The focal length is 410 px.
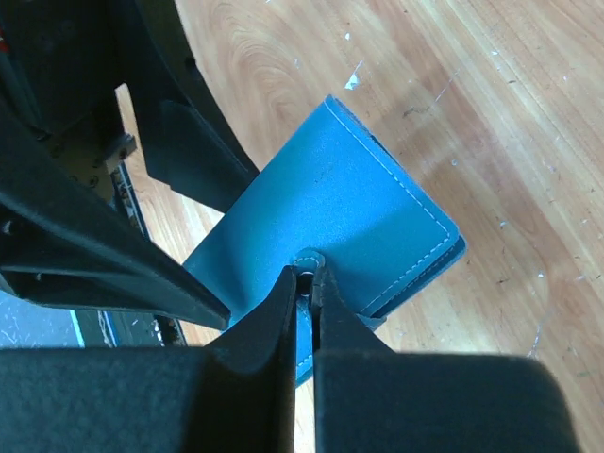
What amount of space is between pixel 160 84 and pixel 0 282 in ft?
0.301

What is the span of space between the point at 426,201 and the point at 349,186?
2.7 centimetres

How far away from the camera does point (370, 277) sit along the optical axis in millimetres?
143

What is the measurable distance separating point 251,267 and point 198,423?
128mm

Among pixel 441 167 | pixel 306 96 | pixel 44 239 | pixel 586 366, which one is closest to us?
pixel 44 239

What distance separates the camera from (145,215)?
0.369 m

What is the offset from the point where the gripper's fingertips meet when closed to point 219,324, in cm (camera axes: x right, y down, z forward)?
(-3.5, 1.9, 1.1)

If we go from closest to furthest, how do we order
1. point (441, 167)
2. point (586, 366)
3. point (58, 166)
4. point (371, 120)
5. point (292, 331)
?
point (292, 331) → point (58, 166) → point (586, 366) → point (441, 167) → point (371, 120)

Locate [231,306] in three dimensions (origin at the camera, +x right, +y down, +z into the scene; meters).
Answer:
(-0.028, 0.032, 0.167)

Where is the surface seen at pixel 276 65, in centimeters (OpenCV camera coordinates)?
(-1.7, -11.0, 27.8)

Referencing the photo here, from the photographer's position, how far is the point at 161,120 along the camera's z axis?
17.7cm

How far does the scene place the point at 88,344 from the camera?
0.414 metres

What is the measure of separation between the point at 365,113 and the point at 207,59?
0.153m

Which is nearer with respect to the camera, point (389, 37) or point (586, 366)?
point (586, 366)

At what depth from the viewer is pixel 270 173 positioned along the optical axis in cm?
16.2

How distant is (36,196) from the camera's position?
0.382 feet

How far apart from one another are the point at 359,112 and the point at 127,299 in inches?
6.32

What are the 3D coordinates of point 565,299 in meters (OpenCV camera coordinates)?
(0.121, 0.034, 0.177)

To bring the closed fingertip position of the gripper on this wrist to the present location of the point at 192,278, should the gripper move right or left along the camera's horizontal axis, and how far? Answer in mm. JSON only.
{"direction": "left", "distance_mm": 43}

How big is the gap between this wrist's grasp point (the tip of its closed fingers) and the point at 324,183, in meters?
0.035

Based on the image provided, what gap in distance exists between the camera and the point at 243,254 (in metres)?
0.165

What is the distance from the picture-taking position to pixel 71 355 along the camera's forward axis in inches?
1.37

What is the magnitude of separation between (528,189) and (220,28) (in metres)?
0.250

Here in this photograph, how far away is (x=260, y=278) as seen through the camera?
16.0 centimetres

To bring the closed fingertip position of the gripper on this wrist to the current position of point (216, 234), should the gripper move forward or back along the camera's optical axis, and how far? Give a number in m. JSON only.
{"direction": "forward", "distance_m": 0.025}

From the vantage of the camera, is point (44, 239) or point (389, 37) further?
point (389, 37)
